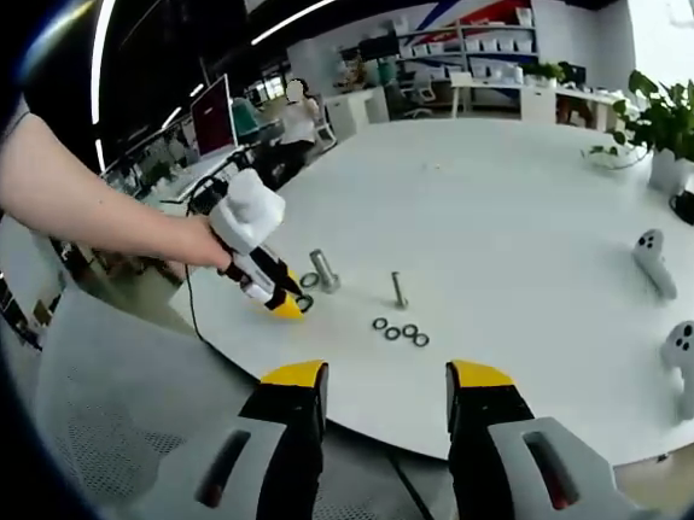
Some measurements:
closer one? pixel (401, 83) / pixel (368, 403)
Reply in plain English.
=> Should be pixel (368, 403).
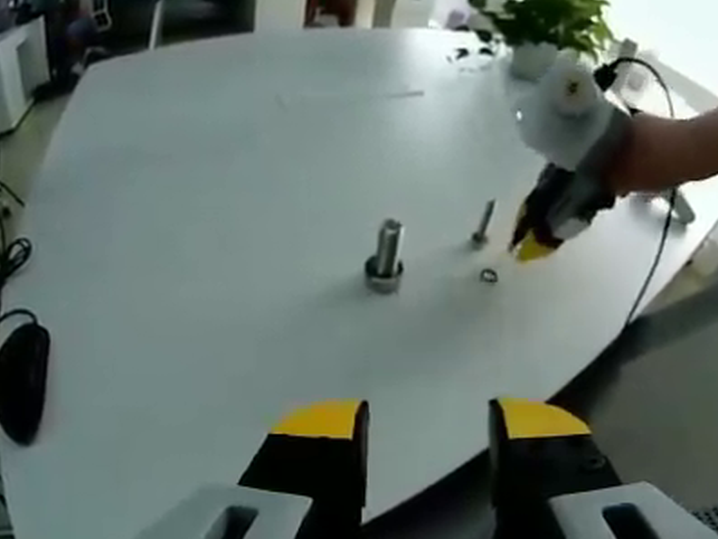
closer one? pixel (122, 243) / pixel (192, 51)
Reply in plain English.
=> Should be pixel (122, 243).
